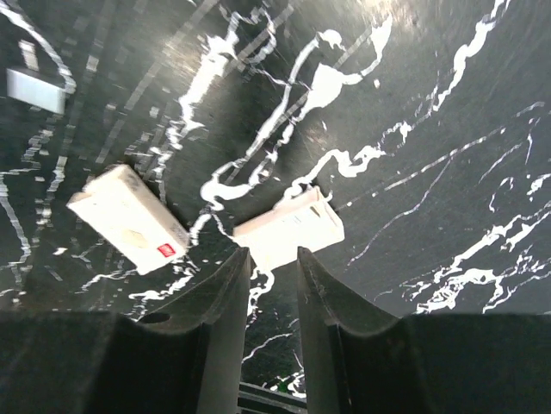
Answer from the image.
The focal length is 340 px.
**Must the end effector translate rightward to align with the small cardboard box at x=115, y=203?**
Nope

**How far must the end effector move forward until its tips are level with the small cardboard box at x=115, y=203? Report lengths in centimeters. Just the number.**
2.6

